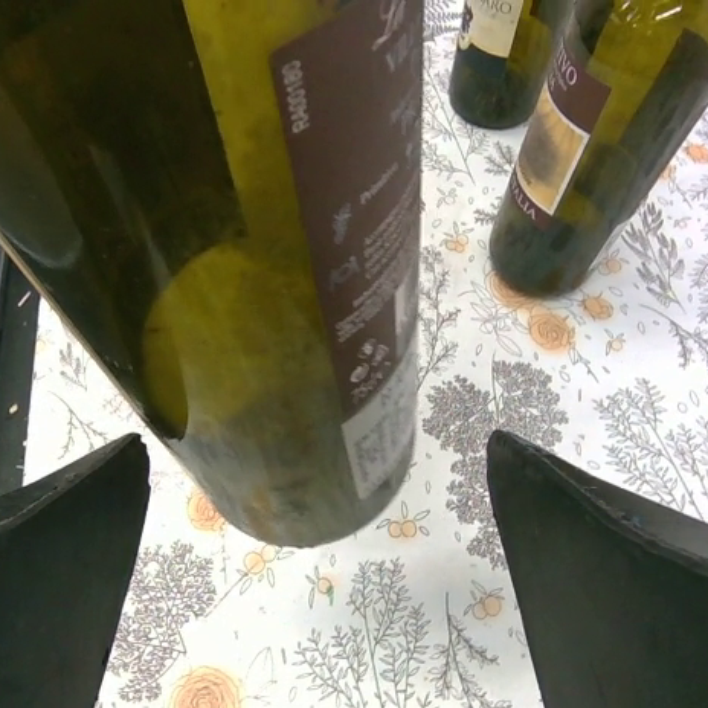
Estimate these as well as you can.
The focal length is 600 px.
The correct sideways move for the gripper to line up with the brown label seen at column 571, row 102 is to the right.
To line up with the gripper, the wine bottle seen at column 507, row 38 should be shifted sideways, as seen in the image, to the left.
toward the wine bottle, the camera-relative depth direction for the brown label: farther
